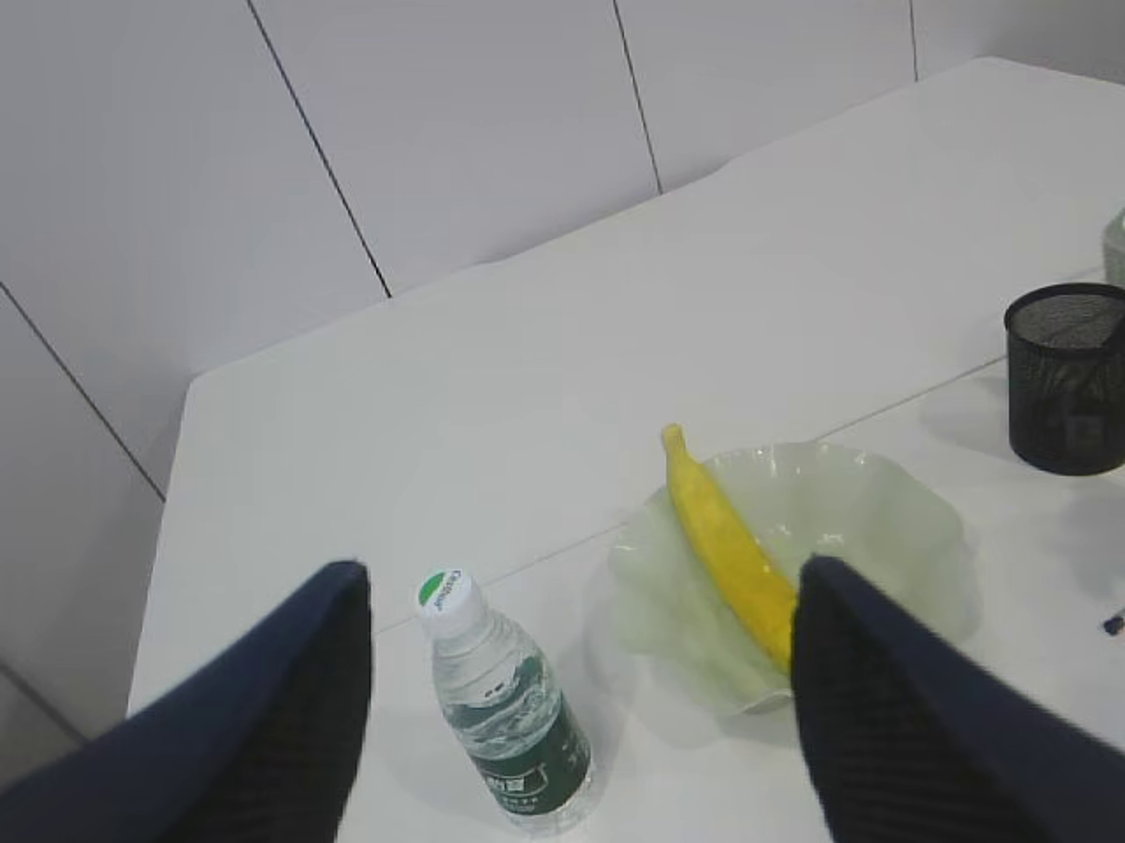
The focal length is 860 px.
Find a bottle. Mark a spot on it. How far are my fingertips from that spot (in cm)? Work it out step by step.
Where the fingertips would meet: pixel (580, 622), depth ≈ 12.0 cm
Bottle: pixel (505, 710), depth ≈ 42.8 cm
Forward = object depth − fingertip depth = 42.8 − 12.0 = 30.8 cm
Right of the fingertips ≈ -3.1 cm
Down from the fingertips ≈ 12.4 cm
Total distance = √(forward² + right² + down²) = √(30.8² + (-3.1)² + 12.4²) = 33.3 cm
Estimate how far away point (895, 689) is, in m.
0.085
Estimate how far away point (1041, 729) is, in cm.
7.6
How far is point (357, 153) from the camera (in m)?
1.038
